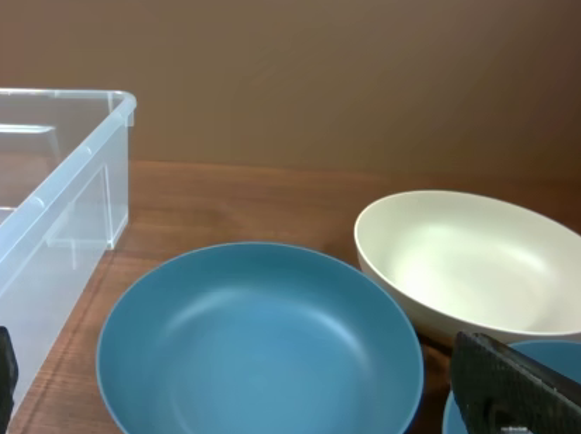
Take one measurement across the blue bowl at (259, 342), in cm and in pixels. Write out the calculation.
Real span ≈ 19.5 cm
Edges: (99, 340), (417, 340)
Span in pixels = 417 − 99 = 318 px
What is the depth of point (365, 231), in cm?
39.5
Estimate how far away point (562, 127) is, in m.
0.572
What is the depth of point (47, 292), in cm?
29.0
